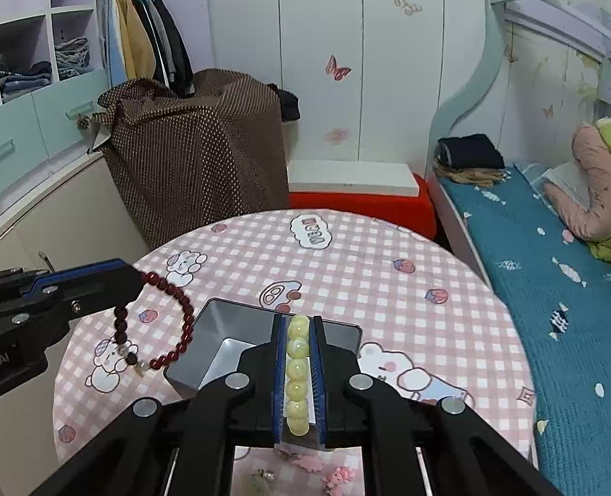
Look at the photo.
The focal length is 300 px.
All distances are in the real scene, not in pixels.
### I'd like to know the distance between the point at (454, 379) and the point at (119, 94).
Around 1.200 m.

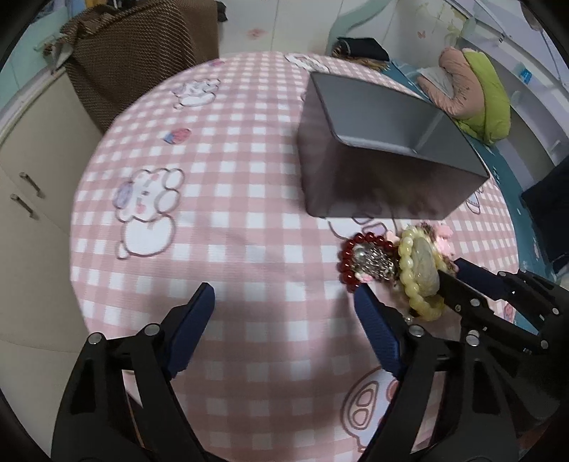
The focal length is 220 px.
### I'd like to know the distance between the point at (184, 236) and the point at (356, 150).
Around 0.117 m.

